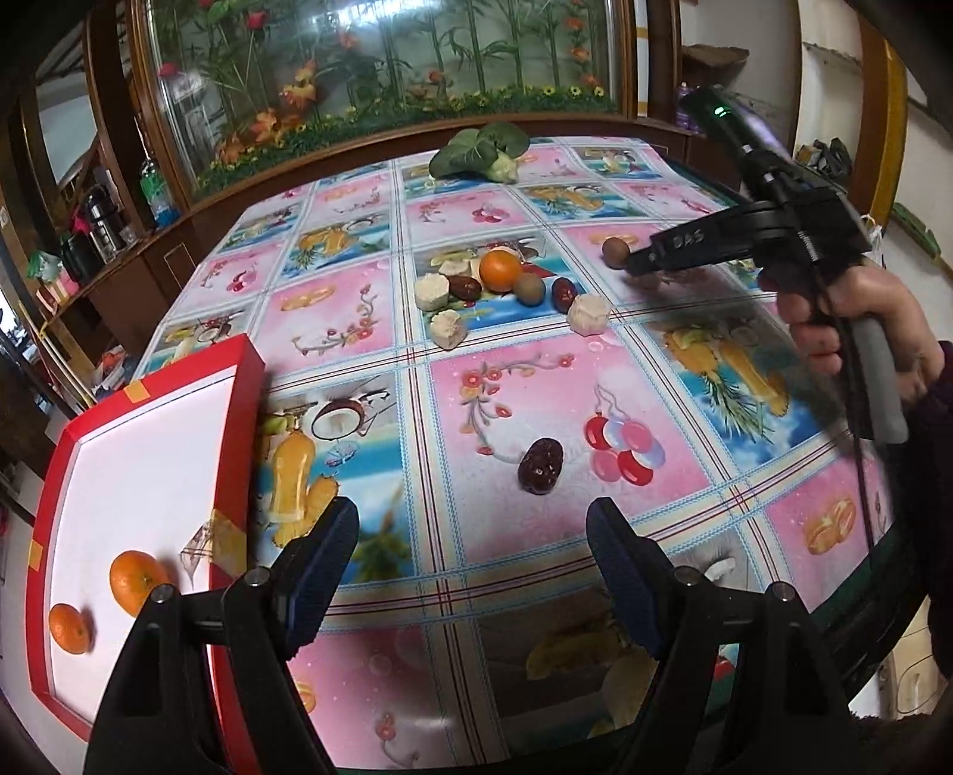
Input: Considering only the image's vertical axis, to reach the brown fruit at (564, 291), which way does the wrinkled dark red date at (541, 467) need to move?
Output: Up
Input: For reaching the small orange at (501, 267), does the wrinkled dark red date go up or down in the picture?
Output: Up
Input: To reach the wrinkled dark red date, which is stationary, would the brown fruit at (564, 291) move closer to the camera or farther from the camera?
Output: Closer
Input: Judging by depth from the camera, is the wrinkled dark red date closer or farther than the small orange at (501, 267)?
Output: Closer
